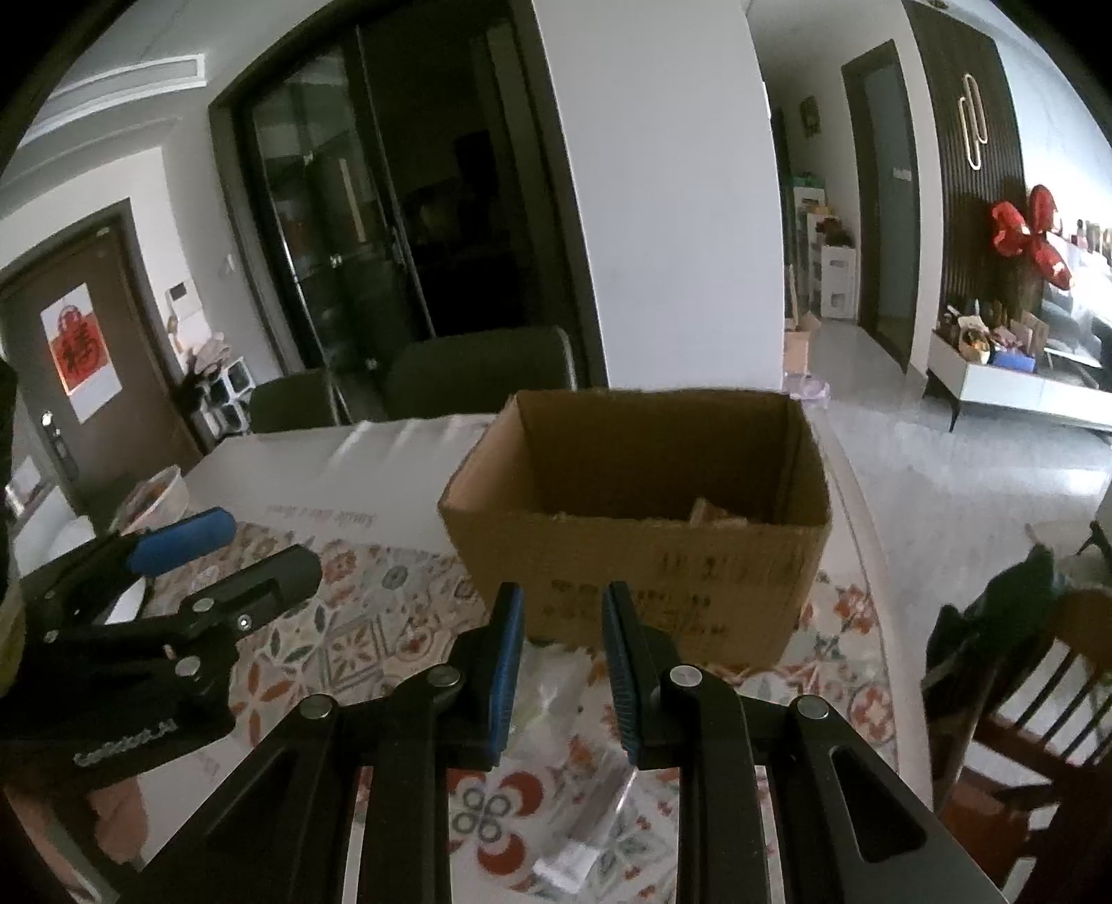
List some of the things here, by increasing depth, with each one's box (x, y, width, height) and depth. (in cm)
clear plastic packet: [506, 641, 85, 121], 30.9 cm
cardboard box: [439, 389, 392, 278], 35.7 cm
black chair: [384, 326, 192, 93], 72.1 cm
black chair: [248, 369, 100, 64], 82.9 cm
cardboard box: [783, 313, 38, 61], 150.6 cm

